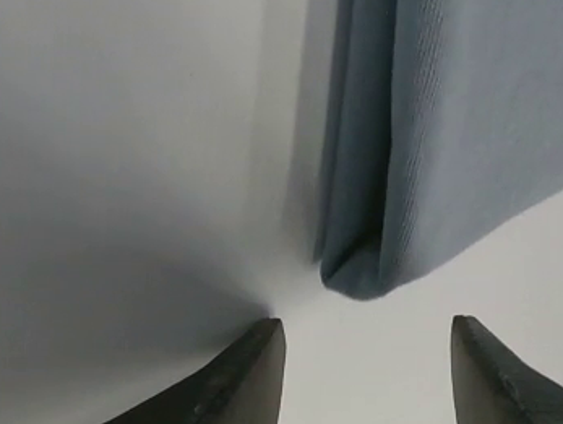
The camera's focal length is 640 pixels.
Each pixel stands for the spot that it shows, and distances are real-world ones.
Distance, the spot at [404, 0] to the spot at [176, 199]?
0.055 metres
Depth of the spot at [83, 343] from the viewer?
0.119 metres
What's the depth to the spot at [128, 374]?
0.130 metres
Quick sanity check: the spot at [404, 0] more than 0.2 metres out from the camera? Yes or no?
No
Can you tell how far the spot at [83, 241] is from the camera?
0.110 metres
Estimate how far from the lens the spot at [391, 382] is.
0.208 metres
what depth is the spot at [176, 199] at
0.117 metres
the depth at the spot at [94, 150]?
0.103 metres
